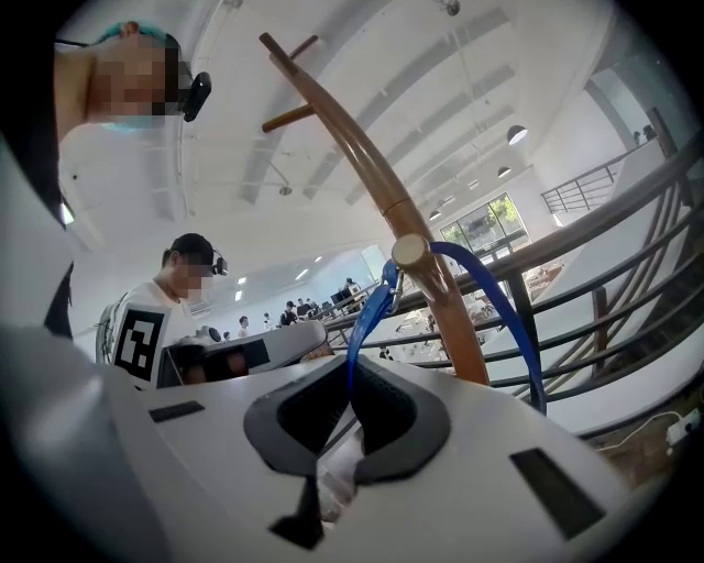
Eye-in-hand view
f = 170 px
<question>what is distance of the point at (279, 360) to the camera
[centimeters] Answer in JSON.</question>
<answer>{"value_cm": 12.2}</answer>
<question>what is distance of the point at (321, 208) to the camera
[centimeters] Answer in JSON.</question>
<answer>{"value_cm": 429.0}</answer>
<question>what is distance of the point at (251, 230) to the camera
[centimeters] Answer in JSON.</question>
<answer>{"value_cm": 299.3}</answer>
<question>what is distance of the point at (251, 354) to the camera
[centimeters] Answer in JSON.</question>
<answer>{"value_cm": 11.3}</answer>
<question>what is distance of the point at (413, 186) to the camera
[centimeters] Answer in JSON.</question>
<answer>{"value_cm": 529.2}</answer>
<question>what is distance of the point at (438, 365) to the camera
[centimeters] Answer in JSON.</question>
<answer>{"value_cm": 78.5}</answer>
